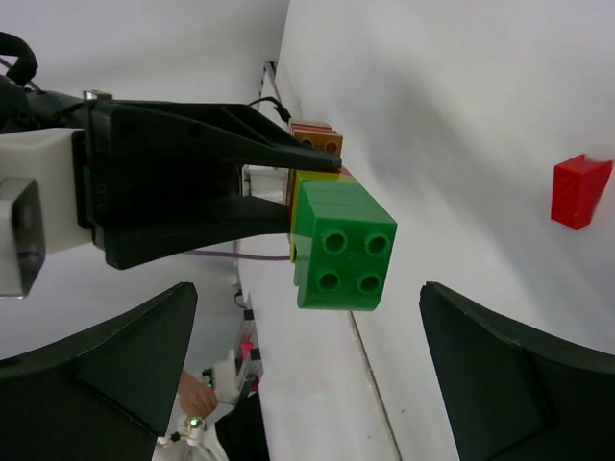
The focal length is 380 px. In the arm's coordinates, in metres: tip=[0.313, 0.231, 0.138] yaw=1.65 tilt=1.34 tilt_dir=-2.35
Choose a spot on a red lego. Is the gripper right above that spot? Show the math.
Red lego: at (581, 177)
Going straight down, the gripper lands at: (311, 289)
Gap right in the image ≈ 0.018 m
Gap up in the image ≈ 0.047 m
Image right, in the arm's axes = (cos(yaw), sin(yaw)) = (cos(1.65), sin(1.65)) = (-0.079, 0.997)
Image up, in the arm's axes = (-sin(yaw), cos(yaw)) = (-0.997, -0.079)
Move = gap right * image right + gap up * image up = 0.018 * (-0.079, 0.997) + 0.047 * (-0.997, -0.079) = (-0.048, 0.014) m
Target = tip + move = (0.313, 0.231) + (-0.048, 0.014) = (0.265, 0.245) m
Length of the move = sqrt((-0.048)^2 + 0.014^2) = 0.050 m
Lined up (within 0.02 m)? 0.050 >= 0.02, so no
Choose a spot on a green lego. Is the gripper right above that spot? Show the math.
Green lego: at (344, 232)
Going straight down, the gripper lands at: (311, 289)
Gap right in the image ≈ 0.014 m
Gap up in the image ≈ 0.023 m
Image right, in the arm's axes = (cos(yaw), sin(yaw)) = (cos(1.65), sin(1.65)) = (-0.079, 0.997)
Image up, in the arm's axes = (-sin(yaw), cos(yaw)) = (-0.997, -0.079)
Move = gap right * image right + gap up * image up = 0.014 * (-0.079, 0.997) + 0.023 * (-0.997, -0.079) = (-0.024, 0.012) m
Target = tip + move = (0.313, 0.231) + (-0.024, 0.012) = (0.289, 0.243) m
Length of the move = sqrt((-0.024)^2 + 0.012^2) = 0.027 m
Lined up (within 0.02 m)? 0.027 >= 0.02, so no
